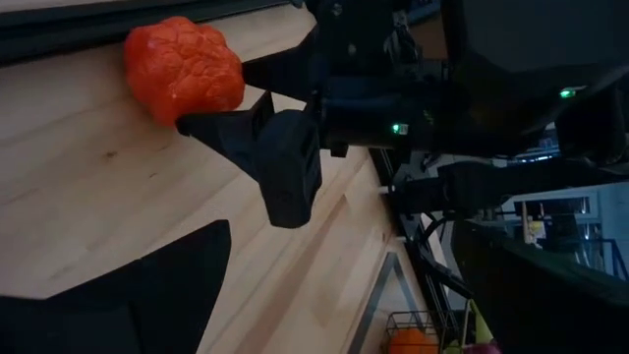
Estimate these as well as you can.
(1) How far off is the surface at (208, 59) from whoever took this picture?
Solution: 21.0 cm.
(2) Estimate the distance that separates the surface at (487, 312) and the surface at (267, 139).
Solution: 10.2 cm.
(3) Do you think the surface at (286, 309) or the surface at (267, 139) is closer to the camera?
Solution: The surface at (267, 139).
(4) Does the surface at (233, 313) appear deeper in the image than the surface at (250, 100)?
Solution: No.
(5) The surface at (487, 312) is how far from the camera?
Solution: 8.8 cm.
